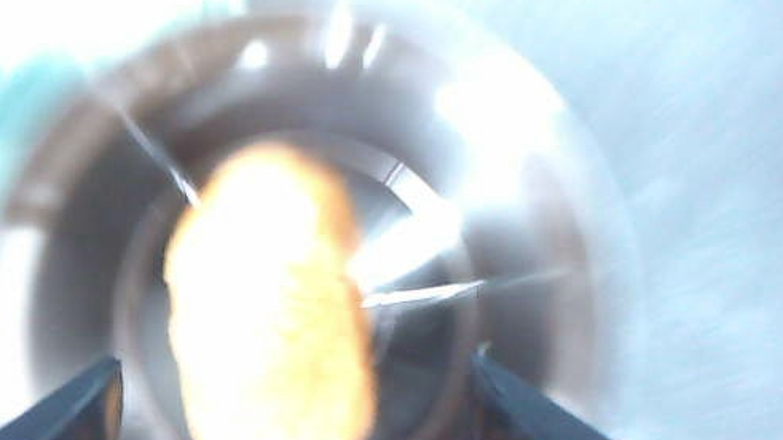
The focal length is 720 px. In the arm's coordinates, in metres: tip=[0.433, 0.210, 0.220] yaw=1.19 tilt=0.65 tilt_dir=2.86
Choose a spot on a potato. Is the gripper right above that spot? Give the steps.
Potato: pixel (268, 321)
Spot straight below the gripper: (309, 388)
Error right in the picture ≈ -0.009 m
Error up in the picture ≈ 0.016 m
Picture right, in the arm's axes = (cos(yaw), sin(yaw)) = (cos(1.19), sin(1.19)) = (0.372, 0.928)
Picture up, in the arm's axes = (-sin(yaw), cos(yaw)) = (-0.928, 0.372)
Move = error right × picture right + error up × picture up = -0.009 × (0.372, 0.928) + 0.016 × (-0.928, 0.372) = (-0.018, -0.002) m
New position = tip + move = (0.433, 0.210) + (-0.018, -0.002) = (0.415, 0.208) m
Length of the move = √((-0.018)² + (-0.002)²) = 0.018 m
Lined up (within 0.02 m)? 0.018 < 0.02, so yes
